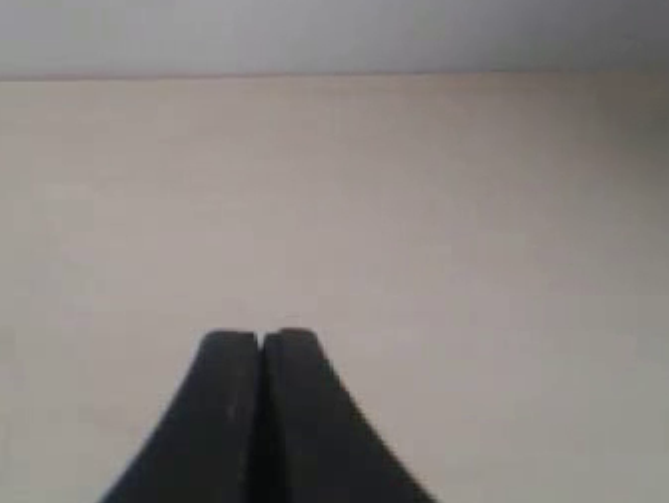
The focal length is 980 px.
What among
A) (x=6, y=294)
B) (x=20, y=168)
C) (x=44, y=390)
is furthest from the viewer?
(x=20, y=168)

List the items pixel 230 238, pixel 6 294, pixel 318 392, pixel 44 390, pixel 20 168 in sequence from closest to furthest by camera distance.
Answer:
pixel 318 392, pixel 44 390, pixel 6 294, pixel 230 238, pixel 20 168

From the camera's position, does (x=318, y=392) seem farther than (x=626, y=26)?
No

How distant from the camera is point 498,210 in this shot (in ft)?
1.74

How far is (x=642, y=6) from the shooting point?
0.65m

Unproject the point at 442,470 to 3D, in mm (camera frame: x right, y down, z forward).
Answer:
(39, 79, 382)

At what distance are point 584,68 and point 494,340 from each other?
302 mm

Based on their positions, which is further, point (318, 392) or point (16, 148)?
point (16, 148)

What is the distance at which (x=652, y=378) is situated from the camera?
0.42 meters

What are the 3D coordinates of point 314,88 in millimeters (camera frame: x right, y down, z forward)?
(-13, -111, 668)

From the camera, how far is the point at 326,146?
59.6cm

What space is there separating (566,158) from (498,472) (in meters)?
0.25

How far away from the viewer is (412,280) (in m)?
0.48

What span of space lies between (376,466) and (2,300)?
0.42 m

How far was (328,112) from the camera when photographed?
25.14 inches

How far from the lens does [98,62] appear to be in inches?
27.25

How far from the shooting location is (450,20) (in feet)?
2.17

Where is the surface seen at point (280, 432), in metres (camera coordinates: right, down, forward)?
(-0.005, 0.017, 0.094)

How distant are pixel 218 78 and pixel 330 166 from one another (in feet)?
0.51

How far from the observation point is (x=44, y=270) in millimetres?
494

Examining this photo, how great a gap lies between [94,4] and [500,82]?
286 millimetres

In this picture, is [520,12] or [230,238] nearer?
[230,238]

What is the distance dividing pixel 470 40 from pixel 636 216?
0.655 ft
